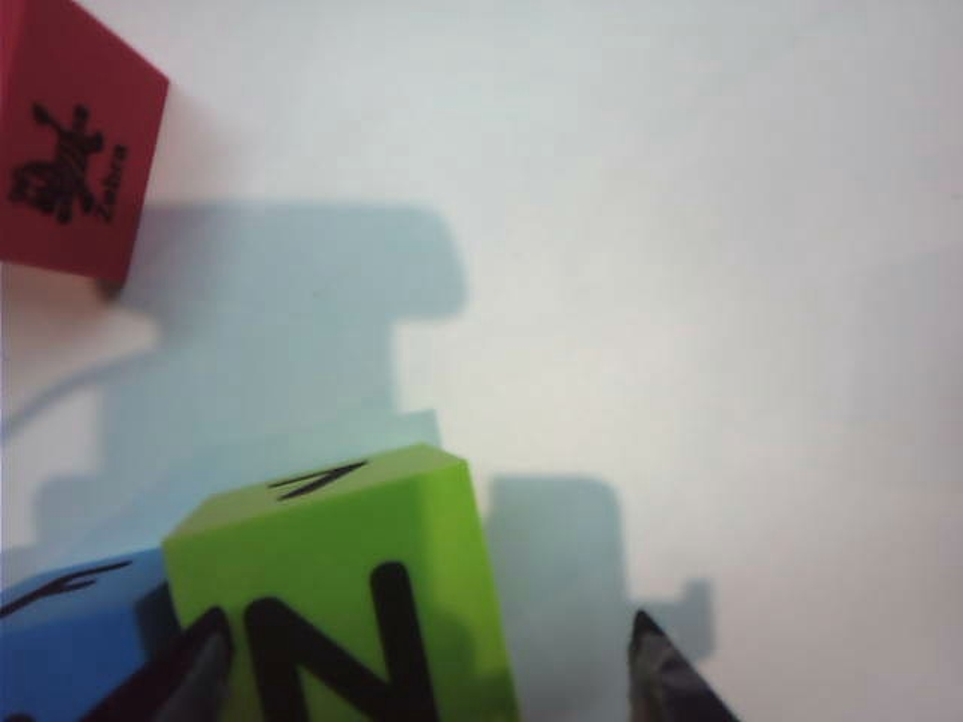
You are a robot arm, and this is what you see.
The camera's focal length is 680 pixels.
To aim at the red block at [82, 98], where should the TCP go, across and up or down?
left: 7.2 centimeters, then up: 6.0 centimeters
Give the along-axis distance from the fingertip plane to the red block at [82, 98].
about 7.6 centimeters
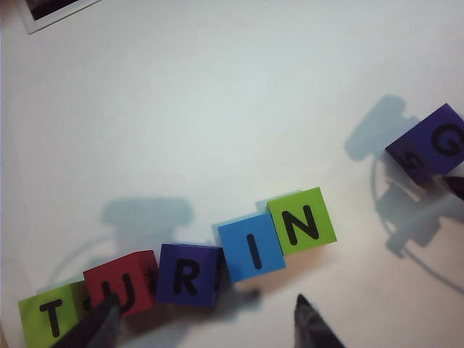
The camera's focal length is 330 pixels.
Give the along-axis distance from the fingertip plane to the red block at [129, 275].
about 13.2 centimeters
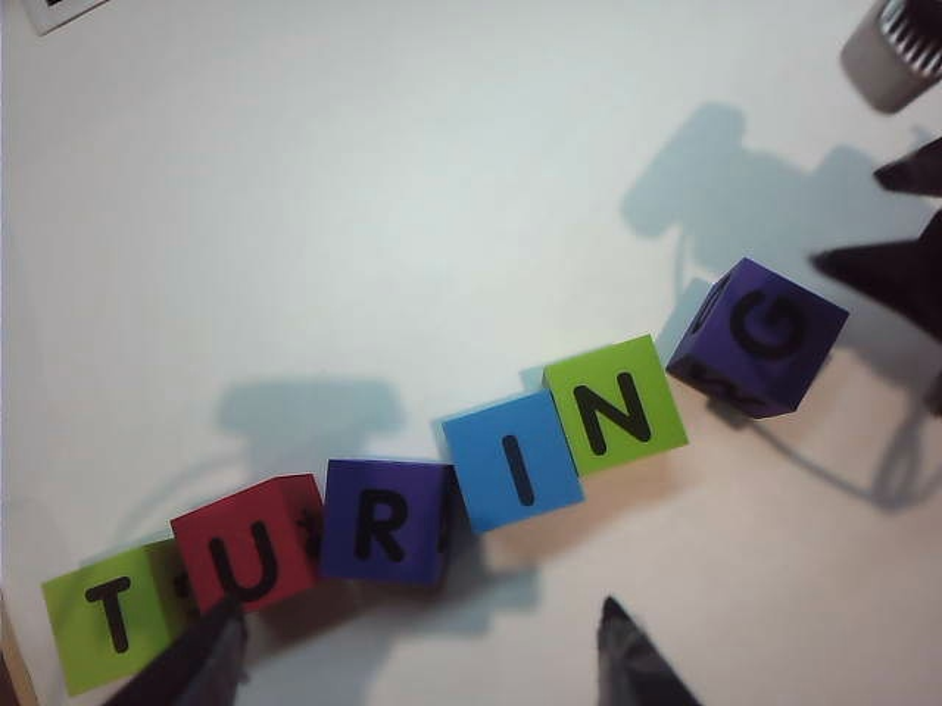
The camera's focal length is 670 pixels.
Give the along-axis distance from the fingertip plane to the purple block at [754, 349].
about 18.7 centimeters
